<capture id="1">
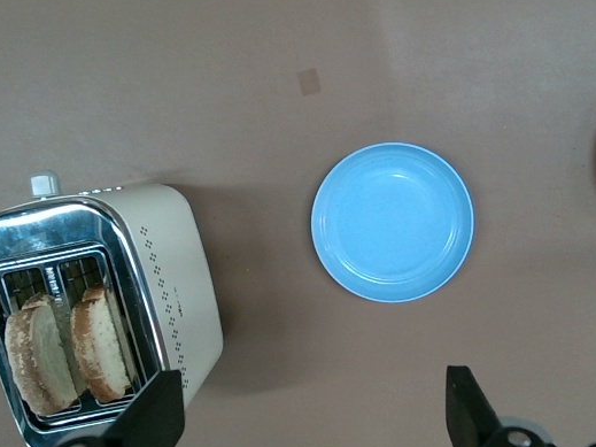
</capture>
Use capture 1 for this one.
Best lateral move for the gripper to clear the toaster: right.
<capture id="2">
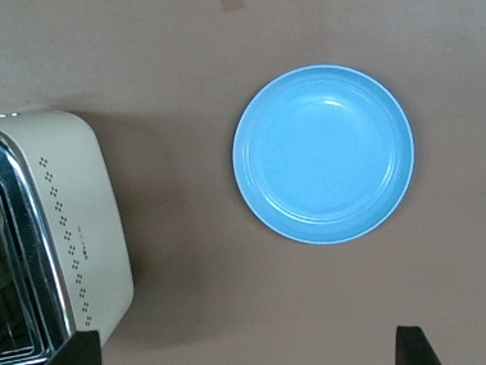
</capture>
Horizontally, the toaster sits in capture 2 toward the left.
